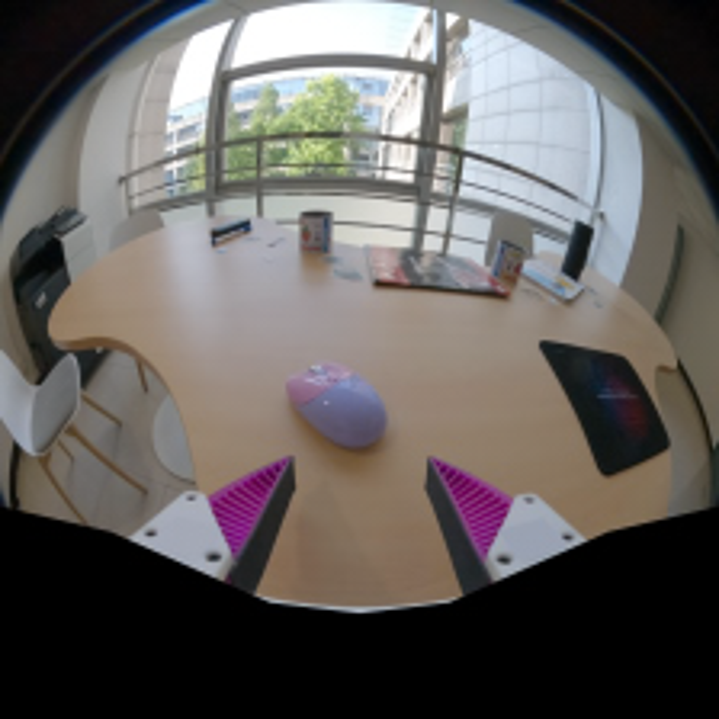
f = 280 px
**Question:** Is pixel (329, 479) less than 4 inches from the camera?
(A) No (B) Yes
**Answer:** (A) No

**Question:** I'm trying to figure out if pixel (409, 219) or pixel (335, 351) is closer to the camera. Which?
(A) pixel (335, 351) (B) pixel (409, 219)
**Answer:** (A) pixel (335, 351)

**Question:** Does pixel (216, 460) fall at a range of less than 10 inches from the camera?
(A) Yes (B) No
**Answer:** (A) Yes

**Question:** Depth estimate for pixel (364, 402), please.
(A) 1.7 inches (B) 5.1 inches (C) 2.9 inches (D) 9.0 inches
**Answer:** (D) 9.0 inches

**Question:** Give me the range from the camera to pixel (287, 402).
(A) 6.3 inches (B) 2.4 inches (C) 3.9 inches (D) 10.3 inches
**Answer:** (D) 10.3 inches

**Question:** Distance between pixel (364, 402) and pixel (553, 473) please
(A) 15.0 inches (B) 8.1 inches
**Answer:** (B) 8.1 inches

